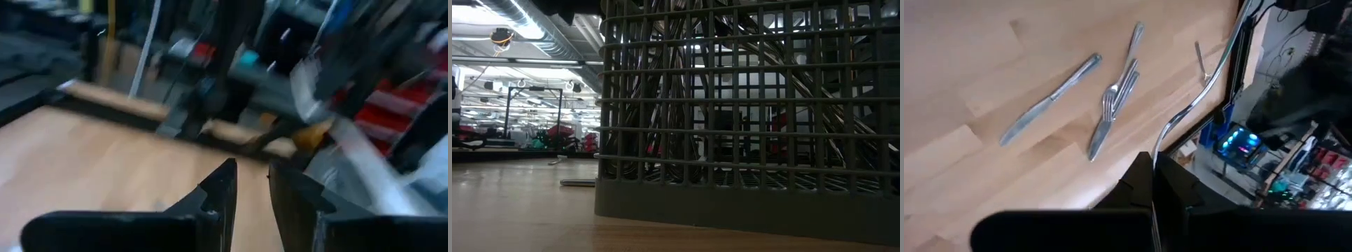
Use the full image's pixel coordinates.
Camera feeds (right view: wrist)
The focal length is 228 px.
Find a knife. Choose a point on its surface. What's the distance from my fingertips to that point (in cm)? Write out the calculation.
Where the fingertips would meet: at (1149, 163), depth ≈ 10.9 cm
Knife: at (1051, 99), depth ≈ 36.6 cm
Forward = object depth - fingertip depth = 36.6 - 10.9 = 25.7 cm
Right of the fingertips ≈ -13.2 cm
Down from the fingertips ≈ -6.0 cm
Total distance = sqrt(forward^2 + right^2 + down^2) = sqrt(25.7^2 + (-13.2)^2 + (-6.0)^2) = 29.5 cm
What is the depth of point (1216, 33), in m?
0.581
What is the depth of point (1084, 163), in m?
0.490
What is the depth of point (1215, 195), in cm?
6.4
